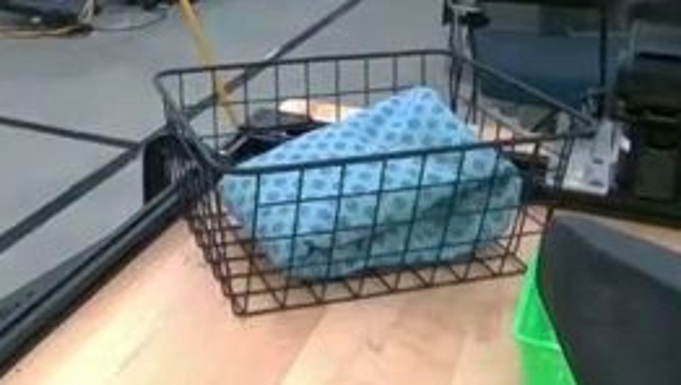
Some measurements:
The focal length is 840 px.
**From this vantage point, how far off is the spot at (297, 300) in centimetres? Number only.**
63.1

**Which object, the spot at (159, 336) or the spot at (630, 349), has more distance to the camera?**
spot at (159, 336)

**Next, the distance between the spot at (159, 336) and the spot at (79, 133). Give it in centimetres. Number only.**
279.6

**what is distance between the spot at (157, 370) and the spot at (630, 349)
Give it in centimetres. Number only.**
48.1

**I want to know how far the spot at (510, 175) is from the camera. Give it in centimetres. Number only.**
69.4

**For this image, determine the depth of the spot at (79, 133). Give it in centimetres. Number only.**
320.2

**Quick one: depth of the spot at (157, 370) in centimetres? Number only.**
54.4

